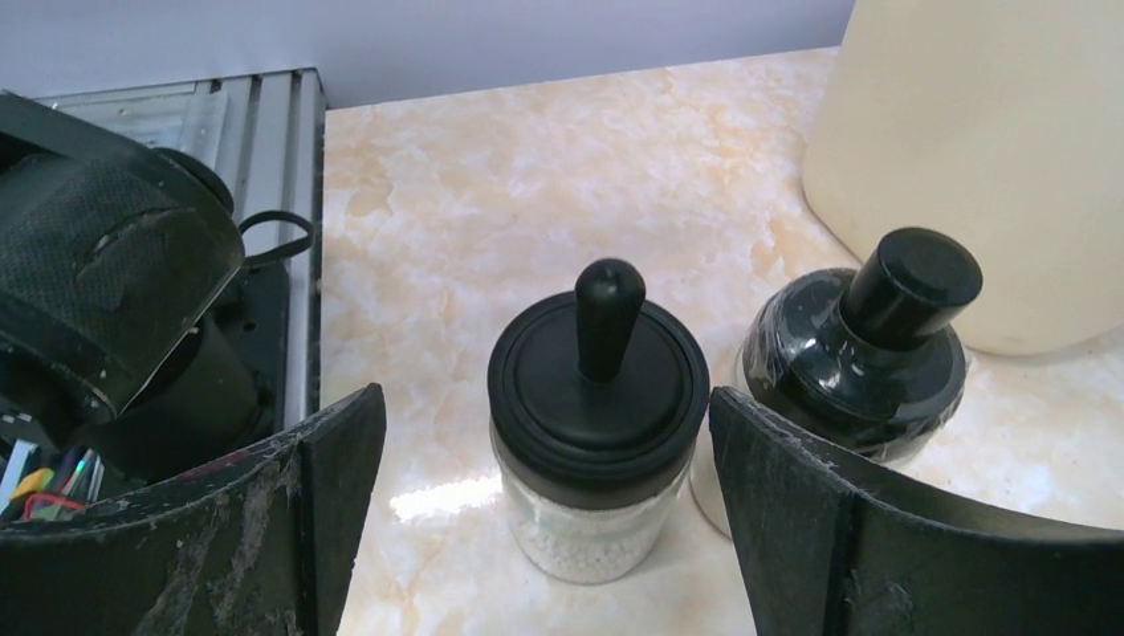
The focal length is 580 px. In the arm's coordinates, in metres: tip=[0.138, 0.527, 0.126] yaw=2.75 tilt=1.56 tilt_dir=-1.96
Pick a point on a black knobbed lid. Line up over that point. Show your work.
Black knobbed lid: pixel (598, 380)
Going straight down, the gripper lands at: (547, 402)
Offset right in the picture ≈ 0.014 m
Offset up in the picture ≈ 0.005 m
Picture right, in the arm's axes = (cos(yaw), sin(yaw)) = (cos(2.75), sin(2.75)) = (-0.924, 0.382)
Picture up, in the arm's axes = (-sin(yaw), cos(yaw)) = (-0.382, -0.924)
Move = offset right * picture right + offset up * picture up = 0.014 * (-0.924, 0.382) + 0.005 * (-0.382, -0.924) = (-0.015, 0.001) m
New position = tip + move = (0.138, 0.527) + (-0.015, 0.001) = (0.123, 0.528) m
Distance to move = sqrt((-0.015)^2 + 0.001^2) = 0.015 m
Lined up to begin with (within 0.02 m)? 0.015 < 0.02, so yes
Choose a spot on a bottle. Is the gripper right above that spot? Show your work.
Bottle: pixel (852, 365)
Going straight down, the gripper lands at: (547, 402)
Offset right in the picture ≈ 0.083 m
Offset up in the picture ≈ 0.009 m
Picture right, in the arm's axes = (cos(yaw), sin(yaw)) = (cos(2.75), sin(2.75)) = (-0.924, 0.382)
Picture up, in the arm's axes = (-sin(yaw), cos(yaw)) = (-0.382, -0.924)
Move = offset right * picture right + offset up * picture up = 0.083 * (-0.924, 0.382) + 0.009 * (-0.382, -0.924) = (-0.080, 0.023) m
New position = tip + move = (0.138, 0.527) + (-0.080, 0.023) = (0.058, 0.550) m
Distance to move = sqrt((-0.080)^2 + 0.023^2) = 0.083 m
Lined up (within 0.02 m)? 0.083 >= 0.02, so no
